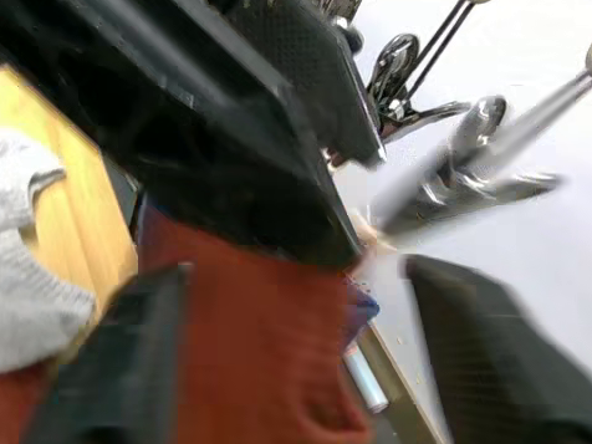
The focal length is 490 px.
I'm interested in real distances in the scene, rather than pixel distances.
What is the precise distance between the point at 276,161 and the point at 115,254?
0.901ft

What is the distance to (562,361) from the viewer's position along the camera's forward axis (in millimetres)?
68

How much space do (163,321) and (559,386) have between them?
0.180ft

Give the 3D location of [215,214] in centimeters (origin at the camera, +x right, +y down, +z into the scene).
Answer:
(-1.5, -0.1, 8.9)

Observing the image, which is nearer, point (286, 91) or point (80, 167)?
point (286, 91)

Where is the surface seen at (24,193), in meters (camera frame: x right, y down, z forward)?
(-0.172, -0.018, 0.294)

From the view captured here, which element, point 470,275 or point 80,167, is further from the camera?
point 80,167

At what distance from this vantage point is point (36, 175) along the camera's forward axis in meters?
0.314

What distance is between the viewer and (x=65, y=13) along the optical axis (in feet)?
0.220

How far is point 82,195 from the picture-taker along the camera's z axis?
1.110ft

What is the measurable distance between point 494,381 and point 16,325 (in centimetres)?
25.8

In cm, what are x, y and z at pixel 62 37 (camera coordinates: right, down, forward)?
(-3.5, -2.7, 6.9)

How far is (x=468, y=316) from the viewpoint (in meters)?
0.077

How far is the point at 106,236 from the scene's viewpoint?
326mm

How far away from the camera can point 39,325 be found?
10.10 inches

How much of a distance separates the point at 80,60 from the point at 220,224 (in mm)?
37

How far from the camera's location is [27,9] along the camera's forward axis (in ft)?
0.225

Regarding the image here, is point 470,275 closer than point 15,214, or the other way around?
point 470,275

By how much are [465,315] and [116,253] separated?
0.287 m

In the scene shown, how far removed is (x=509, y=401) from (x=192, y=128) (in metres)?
0.059

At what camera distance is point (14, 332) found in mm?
248
